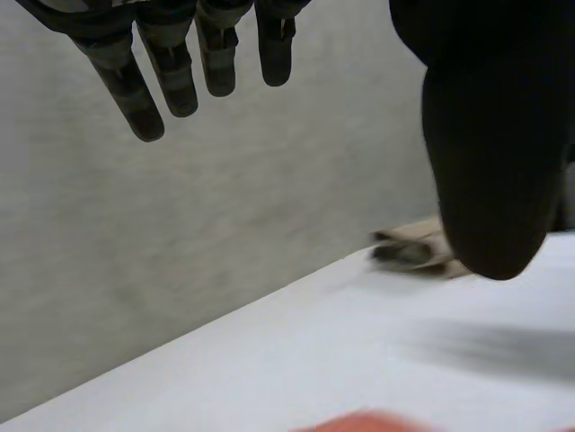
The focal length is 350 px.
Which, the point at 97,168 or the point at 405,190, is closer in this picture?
the point at 97,168

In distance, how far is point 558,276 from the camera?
463 mm

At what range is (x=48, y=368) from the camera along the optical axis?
513 millimetres

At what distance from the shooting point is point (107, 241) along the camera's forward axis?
0.58 metres

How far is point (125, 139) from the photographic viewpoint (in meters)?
0.61

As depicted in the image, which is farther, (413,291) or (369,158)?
(369,158)

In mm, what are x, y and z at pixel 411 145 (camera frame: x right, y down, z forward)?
(413, -248, 1185)

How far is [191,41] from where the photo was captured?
70.3 centimetres

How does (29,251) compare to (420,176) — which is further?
(420,176)

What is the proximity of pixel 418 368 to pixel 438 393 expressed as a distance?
44 millimetres

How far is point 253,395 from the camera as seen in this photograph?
37.0 cm

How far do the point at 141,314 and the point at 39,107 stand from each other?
365mm

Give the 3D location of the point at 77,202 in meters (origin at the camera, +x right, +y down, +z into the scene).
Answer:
(-0.335, -0.027, 0.557)

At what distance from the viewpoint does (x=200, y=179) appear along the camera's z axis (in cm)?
69.4

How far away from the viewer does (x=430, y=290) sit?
534mm

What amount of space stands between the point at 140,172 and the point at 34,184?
0.16 m

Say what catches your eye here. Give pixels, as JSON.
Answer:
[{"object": "towel", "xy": [359, 420]}]

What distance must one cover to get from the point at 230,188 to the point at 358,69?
0.58 m
